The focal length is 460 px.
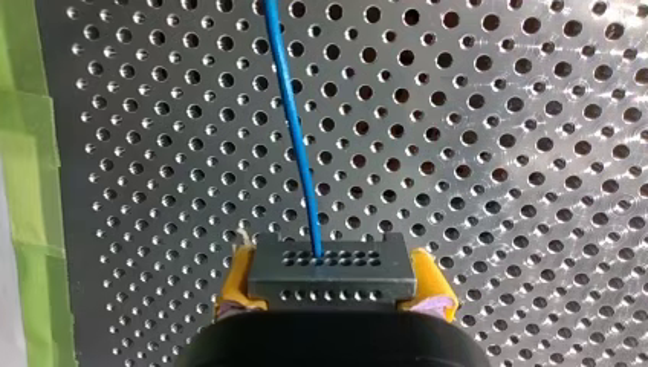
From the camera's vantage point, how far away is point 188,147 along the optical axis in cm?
28.4

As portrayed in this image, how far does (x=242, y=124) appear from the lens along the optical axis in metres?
0.27

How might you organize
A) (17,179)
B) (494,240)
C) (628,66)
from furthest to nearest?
(17,179), (494,240), (628,66)

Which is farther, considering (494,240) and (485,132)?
(494,240)

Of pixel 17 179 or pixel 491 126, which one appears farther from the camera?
pixel 17 179

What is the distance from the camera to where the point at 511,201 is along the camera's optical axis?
26.8cm

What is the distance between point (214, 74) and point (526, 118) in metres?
0.18

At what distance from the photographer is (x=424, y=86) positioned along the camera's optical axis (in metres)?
0.25

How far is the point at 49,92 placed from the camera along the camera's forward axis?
0.930ft

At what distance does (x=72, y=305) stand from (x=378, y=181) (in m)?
0.25

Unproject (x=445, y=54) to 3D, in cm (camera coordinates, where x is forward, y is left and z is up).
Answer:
(24.8, -6.4, 7.6)

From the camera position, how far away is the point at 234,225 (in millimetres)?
299

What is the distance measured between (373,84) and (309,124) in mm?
43

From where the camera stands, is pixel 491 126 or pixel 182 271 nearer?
pixel 491 126

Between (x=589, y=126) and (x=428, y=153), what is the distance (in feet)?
0.28

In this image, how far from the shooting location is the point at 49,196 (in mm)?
311

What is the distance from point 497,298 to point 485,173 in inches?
3.34

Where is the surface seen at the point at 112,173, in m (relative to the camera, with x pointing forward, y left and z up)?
(0.298, 0.138, 0.015)

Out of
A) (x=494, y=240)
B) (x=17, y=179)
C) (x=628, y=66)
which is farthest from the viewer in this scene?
(x=17, y=179)

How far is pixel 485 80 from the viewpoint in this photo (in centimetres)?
24.7

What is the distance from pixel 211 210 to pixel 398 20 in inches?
6.32

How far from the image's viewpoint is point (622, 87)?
239 millimetres

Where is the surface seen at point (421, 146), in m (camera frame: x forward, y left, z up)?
(0.264, -0.055, 0.029)
